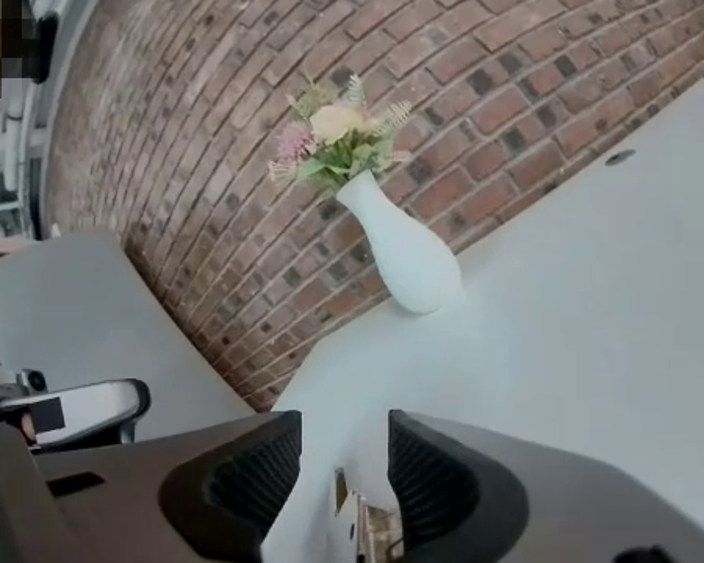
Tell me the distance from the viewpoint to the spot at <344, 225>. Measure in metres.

roughly 0.497 metres

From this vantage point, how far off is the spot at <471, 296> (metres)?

roughly 0.310 metres

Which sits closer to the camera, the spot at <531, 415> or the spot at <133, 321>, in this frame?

the spot at <531, 415>

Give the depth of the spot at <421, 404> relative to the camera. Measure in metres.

roughly 0.214 metres

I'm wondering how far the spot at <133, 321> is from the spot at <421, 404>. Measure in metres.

roughly 0.790 metres

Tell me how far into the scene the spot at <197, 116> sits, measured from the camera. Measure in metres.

roughly 0.473 metres

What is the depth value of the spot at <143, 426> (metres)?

roughly 0.417 metres

